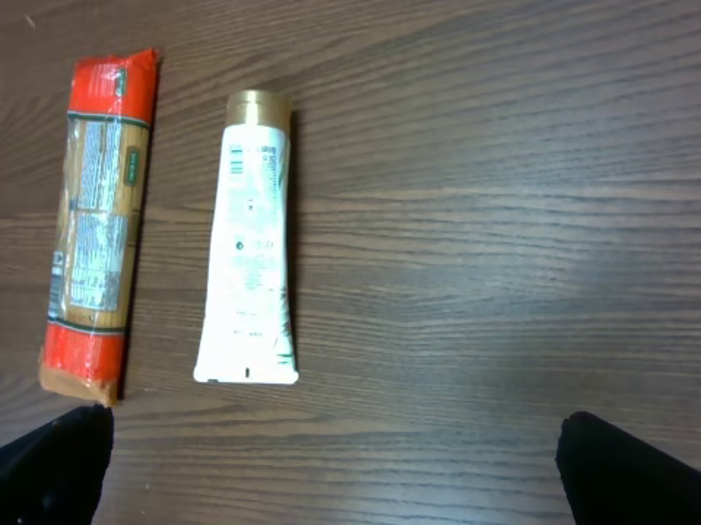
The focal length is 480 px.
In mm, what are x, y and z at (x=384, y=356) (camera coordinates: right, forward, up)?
(24, 337, -67)

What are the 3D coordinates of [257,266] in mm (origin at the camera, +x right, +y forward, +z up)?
(-67, 339, -3)

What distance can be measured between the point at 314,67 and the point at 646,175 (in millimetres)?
240

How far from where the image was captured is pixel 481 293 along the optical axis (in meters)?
0.316

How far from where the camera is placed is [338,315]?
13.78 inches

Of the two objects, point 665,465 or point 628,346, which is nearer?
point 665,465

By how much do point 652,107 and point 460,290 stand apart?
6.22 inches

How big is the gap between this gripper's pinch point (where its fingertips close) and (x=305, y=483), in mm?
292

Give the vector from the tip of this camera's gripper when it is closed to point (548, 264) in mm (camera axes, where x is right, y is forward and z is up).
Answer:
(128, 207, 33)

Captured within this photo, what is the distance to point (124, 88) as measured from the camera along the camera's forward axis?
39.2cm

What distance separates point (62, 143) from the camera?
0.458m

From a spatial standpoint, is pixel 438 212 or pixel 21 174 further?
pixel 21 174

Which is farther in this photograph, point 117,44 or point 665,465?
point 117,44

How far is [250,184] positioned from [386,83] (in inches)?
4.83

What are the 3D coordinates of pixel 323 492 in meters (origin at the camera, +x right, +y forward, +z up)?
(-0.020, 0.349, -0.170)

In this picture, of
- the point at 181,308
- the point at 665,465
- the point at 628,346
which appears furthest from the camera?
the point at 181,308

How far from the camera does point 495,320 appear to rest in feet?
1.023

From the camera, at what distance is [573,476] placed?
9.2 cm

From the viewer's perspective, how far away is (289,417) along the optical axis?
36.1cm

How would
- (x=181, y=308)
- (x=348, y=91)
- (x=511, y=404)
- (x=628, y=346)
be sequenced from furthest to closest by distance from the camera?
(x=181, y=308) > (x=348, y=91) > (x=511, y=404) > (x=628, y=346)

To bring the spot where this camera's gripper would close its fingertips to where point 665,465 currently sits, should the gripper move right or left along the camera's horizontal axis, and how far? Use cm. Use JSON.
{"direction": "right", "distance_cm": 4.9}

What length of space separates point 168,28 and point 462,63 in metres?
0.267

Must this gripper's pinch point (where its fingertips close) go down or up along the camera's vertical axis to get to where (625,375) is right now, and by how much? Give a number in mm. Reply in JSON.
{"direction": "down", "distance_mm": 33}

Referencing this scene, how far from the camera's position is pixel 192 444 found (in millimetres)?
391

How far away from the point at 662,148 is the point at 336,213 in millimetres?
209

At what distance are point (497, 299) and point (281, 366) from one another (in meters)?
0.161

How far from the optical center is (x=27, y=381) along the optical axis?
0.464 m
